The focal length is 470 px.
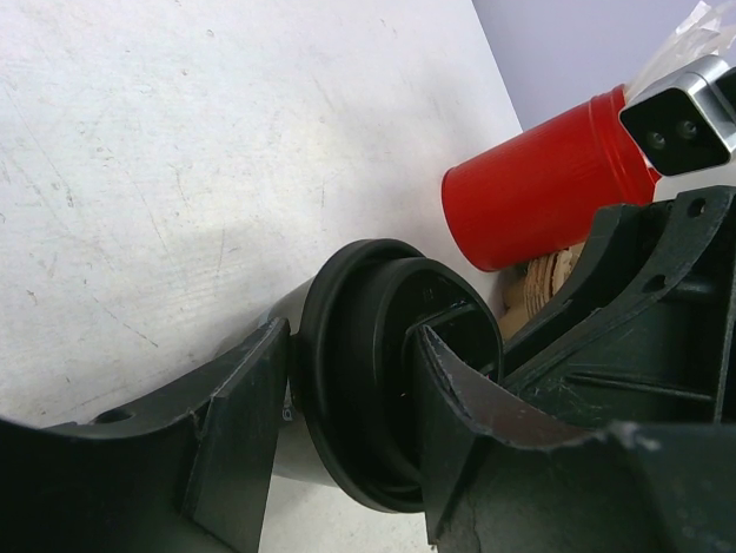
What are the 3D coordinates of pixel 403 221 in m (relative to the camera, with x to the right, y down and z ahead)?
(0.026, -0.041, 0.345)

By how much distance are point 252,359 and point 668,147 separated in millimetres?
208

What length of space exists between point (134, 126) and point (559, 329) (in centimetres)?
21.0

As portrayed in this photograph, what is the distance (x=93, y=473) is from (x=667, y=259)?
0.611 ft

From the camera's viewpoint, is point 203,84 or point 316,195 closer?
point 203,84

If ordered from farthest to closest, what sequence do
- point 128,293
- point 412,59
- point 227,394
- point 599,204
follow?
point 412,59 > point 599,204 > point 128,293 > point 227,394

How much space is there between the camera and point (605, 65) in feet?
2.023

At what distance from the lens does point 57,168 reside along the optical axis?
178 millimetres

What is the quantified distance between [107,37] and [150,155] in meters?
0.057

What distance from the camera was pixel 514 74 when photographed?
0.691 metres

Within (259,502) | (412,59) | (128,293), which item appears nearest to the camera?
(259,502)

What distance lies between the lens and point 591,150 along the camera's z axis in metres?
0.326

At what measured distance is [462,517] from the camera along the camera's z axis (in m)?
0.064

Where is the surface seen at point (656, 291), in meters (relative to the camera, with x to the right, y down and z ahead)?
(0.103, 0.005, 0.166)

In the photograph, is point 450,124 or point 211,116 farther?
point 450,124

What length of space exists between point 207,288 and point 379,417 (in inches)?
4.77

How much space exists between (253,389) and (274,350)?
0.076ft

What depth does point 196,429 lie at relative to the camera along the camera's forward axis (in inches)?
2.74

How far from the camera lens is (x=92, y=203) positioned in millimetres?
185

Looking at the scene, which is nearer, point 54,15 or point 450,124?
point 54,15

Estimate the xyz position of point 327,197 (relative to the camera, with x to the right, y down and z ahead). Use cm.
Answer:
(-2.5, -4.9, 29.1)

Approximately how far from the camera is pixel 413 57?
436 mm

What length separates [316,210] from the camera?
0.280 metres
